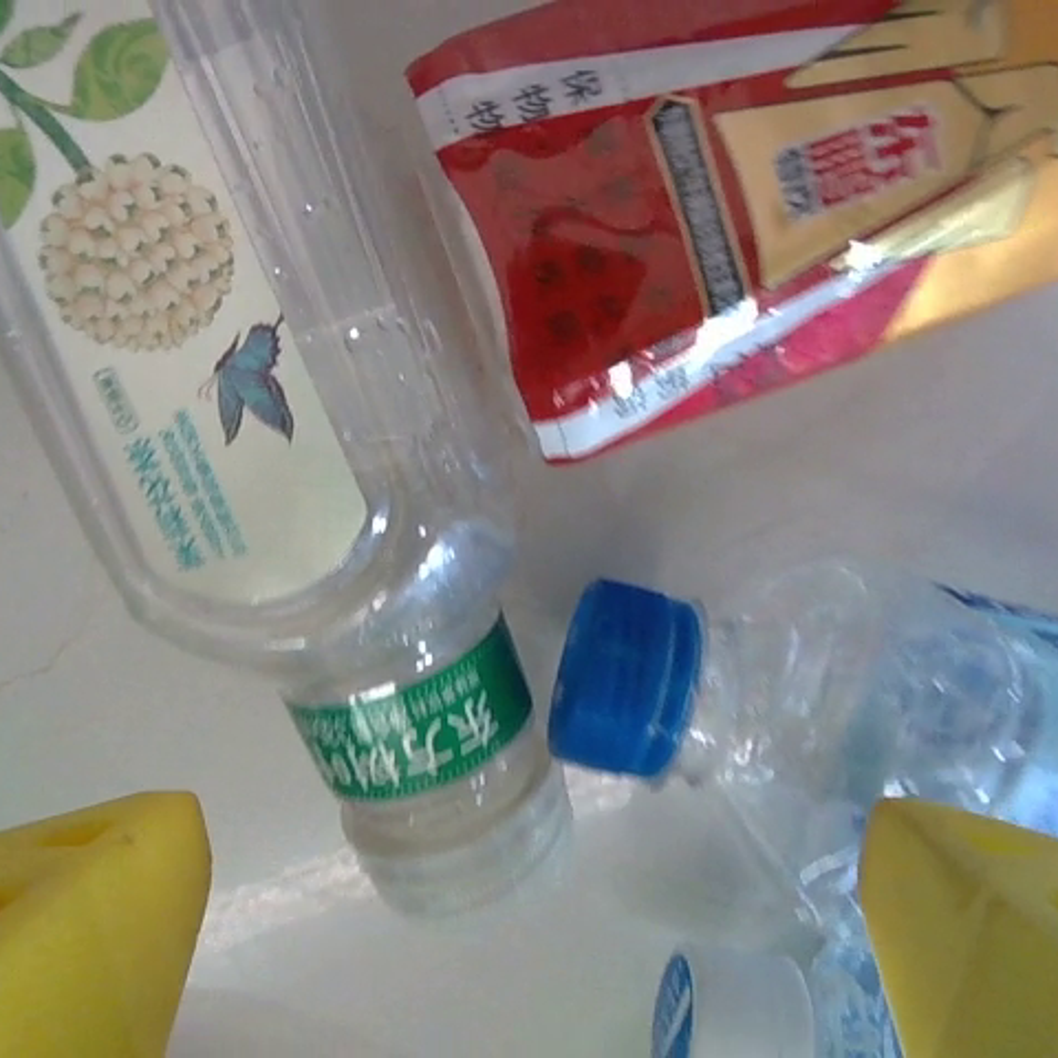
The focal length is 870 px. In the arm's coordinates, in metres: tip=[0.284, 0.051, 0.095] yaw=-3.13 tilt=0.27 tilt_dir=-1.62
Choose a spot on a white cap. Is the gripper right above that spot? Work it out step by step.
White cap: at (730, 1003)
Where the gripper would land: (532, 662)
Gap right in the image ~ 0.035 m
Gap up in the image ~ -0.059 m
Image right, in the arm's axes = (cos(yaw), sin(yaw)) = (cos(-3.13), sin(-3.13)) = (-1.000, -0.012)
Image up, in the arm's axes = (-sin(yaw), cos(yaw)) = (0.012, -1.000)
Move = gap right * image right + gap up * image up = 0.035 * (-1.000, -0.012) + (-0.059) * (0.012, -1.000) = (-0.036, 0.059) m
New position = tip + move = (0.284, 0.051) + (-0.036, 0.059) = (0.248, 0.110) m
Distance to move = sqrt((-0.036)**2 + 0.059**2) = 0.069 m
Lined up (within 0.02 m)? 0.069 >= 0.02, so no
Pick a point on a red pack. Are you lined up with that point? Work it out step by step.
Red pack: at (724, 197)
Where the gripper would land: (532, 662)
Gap right in the image ~ 0.022 m
Gap up in the image ~ 0.071 m
Image right, in the arm's axes = (cos(yaw), sin(yaw)) = (cos(-3.13), sin(-3.13)) = (-1.000, -0.012)
Image up, in the arm's axes = (-sin(yaw), cos(yaw)) = (0.012, -1.000)
Move = gap right * image right + gap up * image up = 0.022 * (-1.000, -0.012) + 0.071 * (0.012, -1.000) = (-0.021, -0.071) m
New position = tip + move = (0.284, 0.051) + (-0.021, -0.071) = (0.263, -0.020) m
Distance to move = sqrt((-0.021)**2 + (-0.071)**2) = 0.074 m
Lined up (within 0.02 m)? 0.074 >= 0.02, so no
